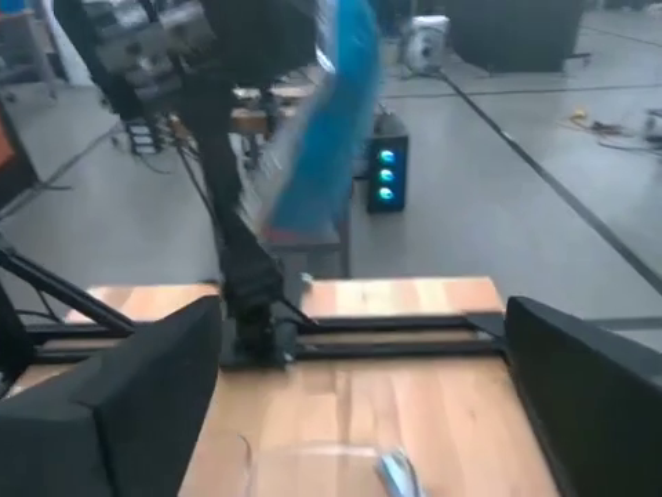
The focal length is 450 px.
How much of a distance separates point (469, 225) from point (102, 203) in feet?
8.203

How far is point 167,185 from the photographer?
3312 millimetres

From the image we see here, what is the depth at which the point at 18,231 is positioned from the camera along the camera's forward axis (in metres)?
2.854

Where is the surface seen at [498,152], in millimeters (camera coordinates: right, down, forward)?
(1366, -782, 3600)

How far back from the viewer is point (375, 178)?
2.773 meters

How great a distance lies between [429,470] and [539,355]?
1.595 feet

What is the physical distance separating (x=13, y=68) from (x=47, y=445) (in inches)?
222.76

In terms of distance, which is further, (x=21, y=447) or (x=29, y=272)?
(x=29, y=272)

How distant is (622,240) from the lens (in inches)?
96.30

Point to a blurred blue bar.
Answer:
(333, 111)

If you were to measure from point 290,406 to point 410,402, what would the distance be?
0.530ft

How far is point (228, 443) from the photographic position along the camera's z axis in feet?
1.821

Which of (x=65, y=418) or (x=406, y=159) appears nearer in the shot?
(x=65, y=418)

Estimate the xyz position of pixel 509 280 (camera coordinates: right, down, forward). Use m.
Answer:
(0.891, 0.161, 2.208)

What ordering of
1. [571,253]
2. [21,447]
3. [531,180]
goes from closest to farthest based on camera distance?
1. [21,447]
2. [571,253]
3. [531,180]

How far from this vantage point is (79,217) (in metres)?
2.965

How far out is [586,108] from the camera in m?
4.353

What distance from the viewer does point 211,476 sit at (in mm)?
520
